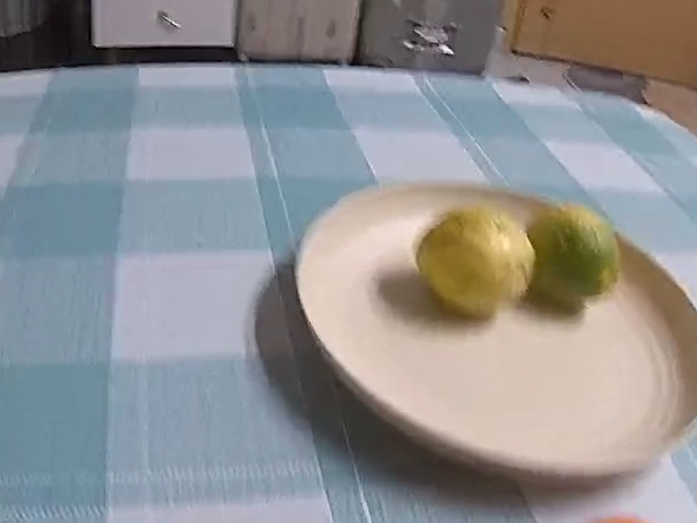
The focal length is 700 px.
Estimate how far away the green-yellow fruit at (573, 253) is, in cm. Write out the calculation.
True size ≈ 6.0 cm
Endpoints: (573, 205), (573, 311)
Size in the image = 311 - 205 = 106 px
Distance = focal length * true size / size in the image = 700 * 6.0 / 106 = 39.6 cm
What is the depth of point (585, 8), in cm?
234.3
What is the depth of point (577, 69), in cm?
246.8
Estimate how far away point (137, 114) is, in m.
0.529
